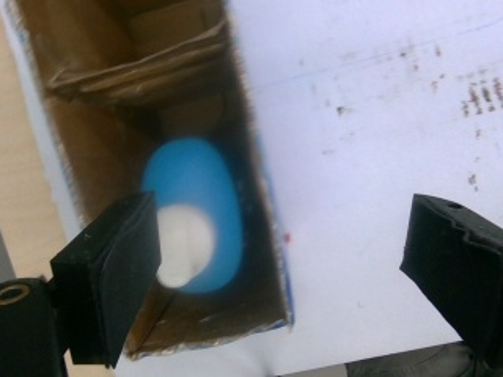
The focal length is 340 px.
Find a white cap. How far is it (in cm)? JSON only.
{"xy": [187, 233], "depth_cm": 16.7}
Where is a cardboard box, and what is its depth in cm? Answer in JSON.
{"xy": [154, 62], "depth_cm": 18.1}
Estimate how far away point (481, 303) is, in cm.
7.1
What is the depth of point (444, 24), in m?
0.31
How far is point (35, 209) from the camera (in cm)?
37.0
